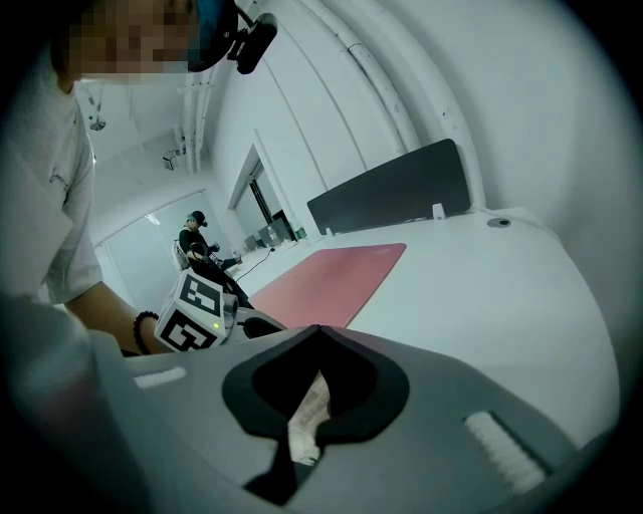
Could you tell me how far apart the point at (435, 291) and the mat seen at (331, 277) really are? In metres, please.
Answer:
Roughly 0.269 metres.
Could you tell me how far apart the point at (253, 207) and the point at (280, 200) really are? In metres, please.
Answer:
Roughly 1.124 metres.
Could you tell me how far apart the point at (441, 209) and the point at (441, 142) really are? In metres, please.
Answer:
Roughly 0.219 metres.
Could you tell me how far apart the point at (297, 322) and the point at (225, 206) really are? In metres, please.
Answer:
Roughly 3.281 metres.
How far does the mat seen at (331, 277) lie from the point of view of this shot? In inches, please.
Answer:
Roughly 16.9 inches.
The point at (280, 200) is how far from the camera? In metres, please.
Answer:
Roughly 1.273 metres.
